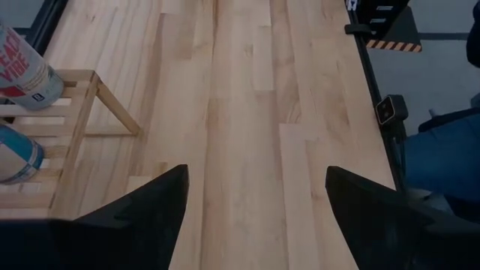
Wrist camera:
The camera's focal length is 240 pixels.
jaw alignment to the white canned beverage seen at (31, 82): 23.8 cm to the left, 2.3 cm up
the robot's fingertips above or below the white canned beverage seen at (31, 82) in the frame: below
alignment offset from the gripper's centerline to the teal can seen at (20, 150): 22.6 cm to the left, 3.7 cm down
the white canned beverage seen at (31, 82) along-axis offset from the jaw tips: 16.6 cm
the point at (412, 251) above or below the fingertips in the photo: below
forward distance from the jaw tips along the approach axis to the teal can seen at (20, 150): 11.9 cm
